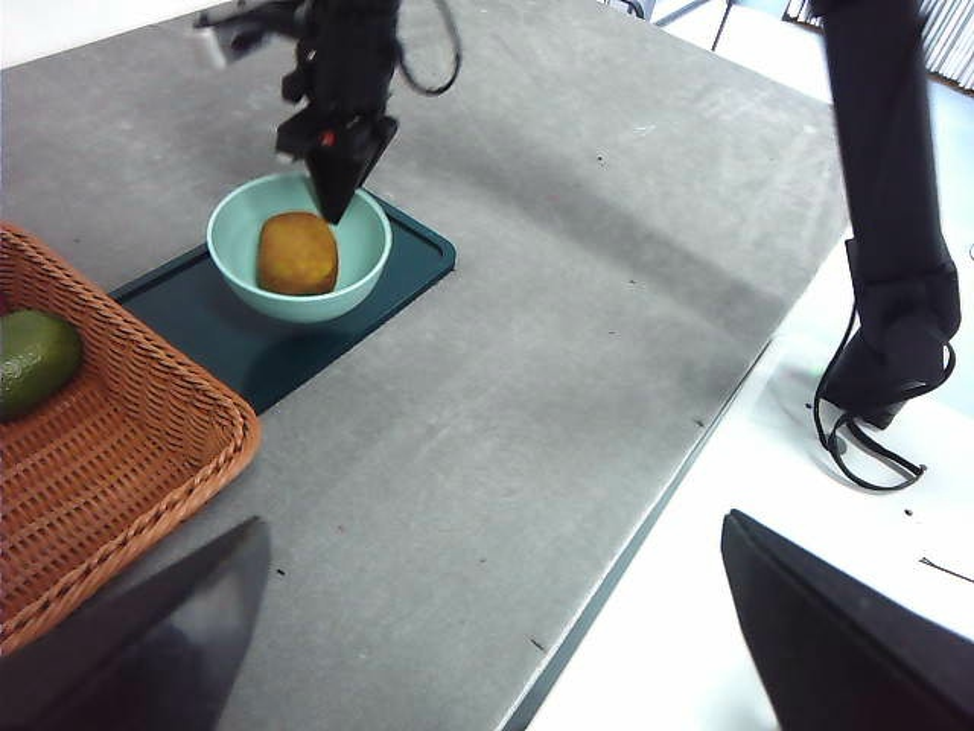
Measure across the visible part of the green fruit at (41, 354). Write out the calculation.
True span ≈ 5.7 cm
Edges: (41, 312), (41, 402)
Span in pixels = 402 - 312 = 90 px
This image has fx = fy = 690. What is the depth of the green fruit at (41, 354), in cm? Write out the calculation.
Distance from the camera = focal length × true span / span in pixels = 690 × 5.7 / 90 = 43.7 cm
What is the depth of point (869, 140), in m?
0.44
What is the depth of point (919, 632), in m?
0.08
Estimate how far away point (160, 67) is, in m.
0.76
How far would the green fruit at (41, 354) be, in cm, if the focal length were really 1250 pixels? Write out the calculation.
Distance from the camera = focal length × true span / span in pixels = 1250 × 5.7 / 90 = 79.2 cm
